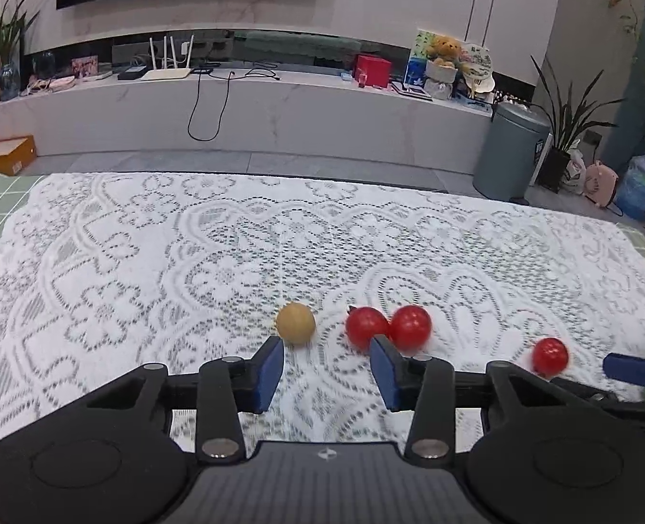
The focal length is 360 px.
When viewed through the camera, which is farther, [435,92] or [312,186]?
[435,92]

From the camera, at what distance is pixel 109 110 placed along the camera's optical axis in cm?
121.9

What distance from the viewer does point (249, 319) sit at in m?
0.250

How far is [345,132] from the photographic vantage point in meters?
1.412

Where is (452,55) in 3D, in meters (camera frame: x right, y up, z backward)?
(0.596, 0.945, -1.368)

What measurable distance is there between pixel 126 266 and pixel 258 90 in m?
1.201

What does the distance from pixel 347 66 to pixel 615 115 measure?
180.3 cm

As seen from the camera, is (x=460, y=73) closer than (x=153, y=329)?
No

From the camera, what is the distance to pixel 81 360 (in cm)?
19.5

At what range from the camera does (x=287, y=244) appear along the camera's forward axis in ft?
1.053

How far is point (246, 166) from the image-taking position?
1.339 metres

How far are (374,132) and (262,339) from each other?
4.432ft

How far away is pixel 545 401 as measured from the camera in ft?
0.241

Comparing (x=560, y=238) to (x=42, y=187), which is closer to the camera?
(x=42, y=187)

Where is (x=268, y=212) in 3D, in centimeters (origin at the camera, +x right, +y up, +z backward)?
(-5.5, 5.1, -35.8)

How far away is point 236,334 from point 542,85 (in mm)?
2050

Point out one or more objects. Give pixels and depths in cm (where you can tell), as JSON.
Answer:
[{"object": "TV bench", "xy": [239, 107], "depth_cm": 129.7}, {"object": "tan round fruit", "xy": [295, 323], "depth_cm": 22.7}, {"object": "white lace cloth", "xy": [181, 250]}, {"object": "grey bin", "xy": [512, 150], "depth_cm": 126.2}]

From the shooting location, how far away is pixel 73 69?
126.3 centimetres
